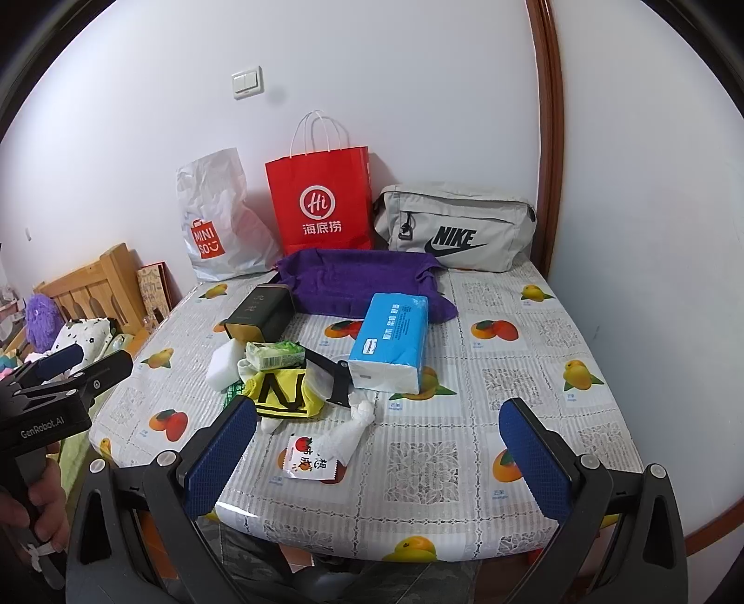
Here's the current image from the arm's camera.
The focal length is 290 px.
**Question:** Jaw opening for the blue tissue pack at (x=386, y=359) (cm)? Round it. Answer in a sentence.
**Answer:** A gripper closing on the blue tissue pack at (x=386, y=359) needs an opening of about 9 cm.

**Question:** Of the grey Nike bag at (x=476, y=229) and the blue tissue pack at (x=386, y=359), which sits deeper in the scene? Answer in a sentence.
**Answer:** Measured from the camera, the farther of the grey Nike bag at (x=476, y=229) and the blue tissue pack at (x=386, y=359) is the grey Nike bag.

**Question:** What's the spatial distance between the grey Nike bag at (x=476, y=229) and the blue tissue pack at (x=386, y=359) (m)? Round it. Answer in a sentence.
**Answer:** The actual distance between the grey Nike bag at (x=476, y=229) and the blue tissue pack at (x=386, y=359) is close to 0.40 m.

